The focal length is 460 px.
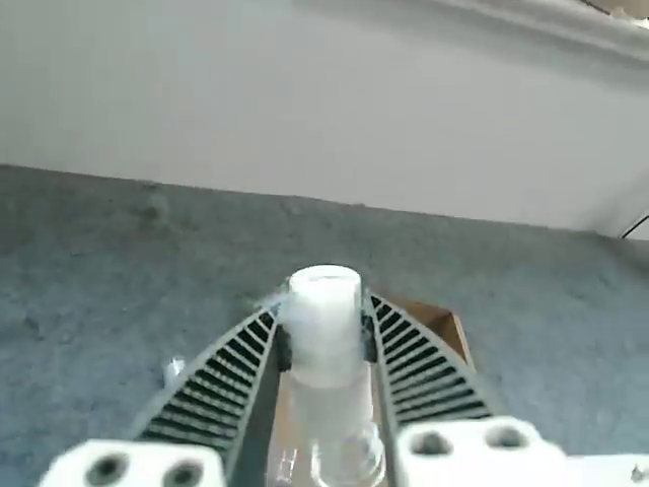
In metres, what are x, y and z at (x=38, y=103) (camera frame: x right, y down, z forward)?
(-0.279, -0.135, 0.448)

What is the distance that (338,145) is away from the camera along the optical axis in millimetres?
530

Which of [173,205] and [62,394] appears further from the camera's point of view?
[173,205]

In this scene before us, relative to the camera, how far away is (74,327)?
1.129 ft

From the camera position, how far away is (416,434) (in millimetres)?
76

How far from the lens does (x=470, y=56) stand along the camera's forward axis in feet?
1.61

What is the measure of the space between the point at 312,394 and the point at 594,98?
0.58 metres

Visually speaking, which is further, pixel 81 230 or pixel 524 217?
pixel 524 217

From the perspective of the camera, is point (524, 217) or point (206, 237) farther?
point (524, 217)

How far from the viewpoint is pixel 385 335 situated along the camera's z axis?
109mm

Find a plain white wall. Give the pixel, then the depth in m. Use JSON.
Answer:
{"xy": [304, 101], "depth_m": 0.492}

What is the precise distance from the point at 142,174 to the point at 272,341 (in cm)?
45.7

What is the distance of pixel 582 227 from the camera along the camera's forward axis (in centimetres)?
68.2

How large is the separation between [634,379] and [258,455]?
0.50 metres

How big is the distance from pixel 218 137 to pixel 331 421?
1.392 feet

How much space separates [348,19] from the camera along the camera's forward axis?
44.9 cm

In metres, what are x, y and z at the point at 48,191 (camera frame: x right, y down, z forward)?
(-0.274, -0.051, 0.457)

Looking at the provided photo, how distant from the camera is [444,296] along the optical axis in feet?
1.59
